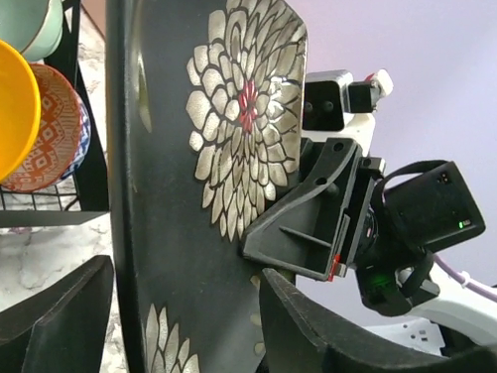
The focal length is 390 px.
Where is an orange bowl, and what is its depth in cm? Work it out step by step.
Location: (50, 157)
Endpoints: (34, 190), (62, 74)
Span in pixels = sqrt((62 - 34)**2 + (190 - 74)**2) = 119 px
Physical span ~ 10.5 cm
Depth = focal length * physical span / span in pixels = 390 * 10.5 / 119 = 34.4 cm
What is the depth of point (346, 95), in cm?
28.9
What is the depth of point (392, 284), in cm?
35.5
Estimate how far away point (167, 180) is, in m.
0.146
